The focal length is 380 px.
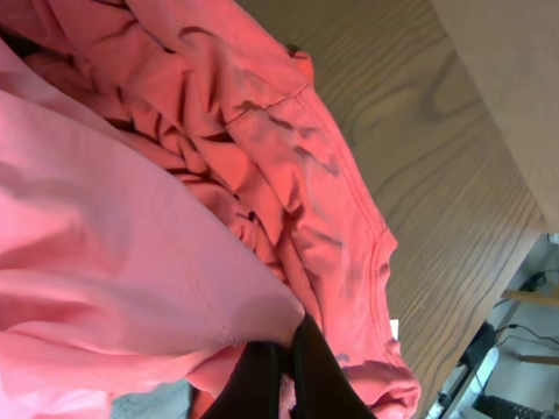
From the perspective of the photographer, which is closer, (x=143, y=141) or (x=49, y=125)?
(x=49, y=125)

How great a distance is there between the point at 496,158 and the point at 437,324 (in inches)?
8.53

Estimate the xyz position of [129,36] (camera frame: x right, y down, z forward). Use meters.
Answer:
(-0.086, -0.100, 0.218)

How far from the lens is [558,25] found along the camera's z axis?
354 mm

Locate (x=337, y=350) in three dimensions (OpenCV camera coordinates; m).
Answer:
(0.049, 0.119, 0.318)

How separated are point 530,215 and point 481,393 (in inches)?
55.49

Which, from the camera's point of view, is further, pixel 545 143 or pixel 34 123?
pixel 545 143

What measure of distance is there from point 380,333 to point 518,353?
175.9cm

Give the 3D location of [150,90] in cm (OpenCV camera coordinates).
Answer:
(-7.6, -7.1, 22.4)

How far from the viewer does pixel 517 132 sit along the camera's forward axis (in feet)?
1.480

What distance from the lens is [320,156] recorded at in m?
0.312

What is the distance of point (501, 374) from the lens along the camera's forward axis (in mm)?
1651

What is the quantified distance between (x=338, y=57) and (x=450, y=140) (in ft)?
0.543

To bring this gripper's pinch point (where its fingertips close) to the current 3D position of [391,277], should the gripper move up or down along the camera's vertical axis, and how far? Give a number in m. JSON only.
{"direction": "down", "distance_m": 0.034}

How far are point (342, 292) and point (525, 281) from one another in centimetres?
169.3

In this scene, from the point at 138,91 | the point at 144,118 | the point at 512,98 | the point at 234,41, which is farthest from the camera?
the point at 512,98

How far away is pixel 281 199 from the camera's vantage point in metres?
0.269

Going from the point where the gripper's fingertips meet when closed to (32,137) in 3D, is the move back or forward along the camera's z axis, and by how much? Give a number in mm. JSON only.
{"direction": "forward", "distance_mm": 71}

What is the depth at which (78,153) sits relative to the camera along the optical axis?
16.7 centimetres

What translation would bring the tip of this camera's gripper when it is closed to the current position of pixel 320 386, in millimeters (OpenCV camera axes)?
(6, -6, -34)

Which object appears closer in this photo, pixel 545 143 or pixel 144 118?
pixel 144 118

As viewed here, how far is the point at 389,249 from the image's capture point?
0.367 meters

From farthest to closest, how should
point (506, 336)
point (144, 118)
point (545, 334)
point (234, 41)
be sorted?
point (545, 334) → point (506, 336) → point (234, 41) → point (144, 118)

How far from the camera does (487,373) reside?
1.571 metres

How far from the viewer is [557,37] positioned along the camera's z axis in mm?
360

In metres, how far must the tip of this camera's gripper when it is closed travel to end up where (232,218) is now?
0.183

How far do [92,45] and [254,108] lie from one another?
10.2 cm
